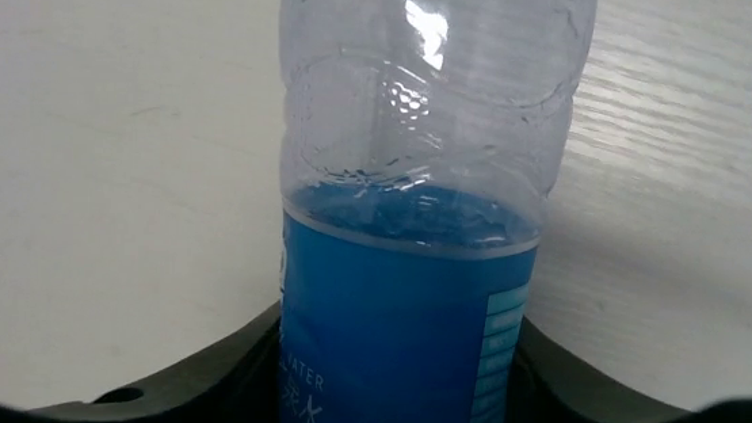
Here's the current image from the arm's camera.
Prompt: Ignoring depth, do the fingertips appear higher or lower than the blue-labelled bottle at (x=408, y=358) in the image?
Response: higher

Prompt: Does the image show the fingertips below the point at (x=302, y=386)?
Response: no

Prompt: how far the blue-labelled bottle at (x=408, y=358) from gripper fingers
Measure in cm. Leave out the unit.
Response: 5.9

